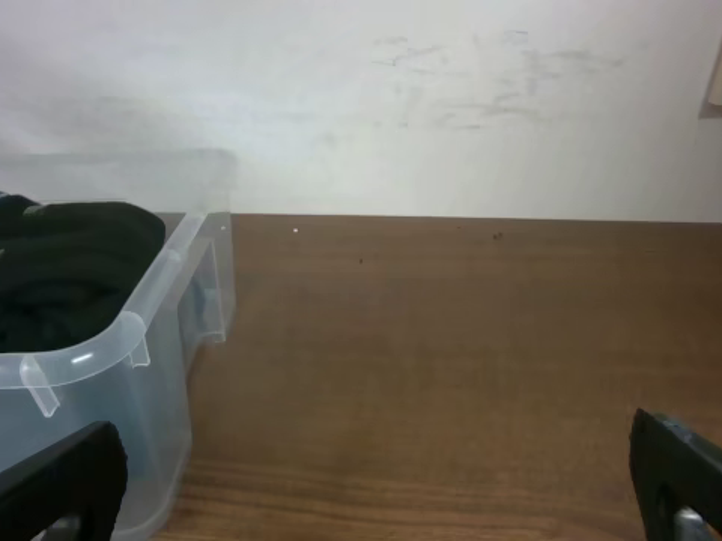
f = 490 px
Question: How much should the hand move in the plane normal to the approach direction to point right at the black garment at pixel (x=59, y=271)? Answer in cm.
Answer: Left 16.3 cm, down 4.0 cm.

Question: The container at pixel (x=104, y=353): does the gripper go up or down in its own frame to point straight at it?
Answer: Down.

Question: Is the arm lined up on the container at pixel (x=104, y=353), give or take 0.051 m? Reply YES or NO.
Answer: NO.

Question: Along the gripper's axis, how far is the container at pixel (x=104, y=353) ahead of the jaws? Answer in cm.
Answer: 8.5 cm.

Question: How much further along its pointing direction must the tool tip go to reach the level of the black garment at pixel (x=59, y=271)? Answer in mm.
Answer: 168 mm.

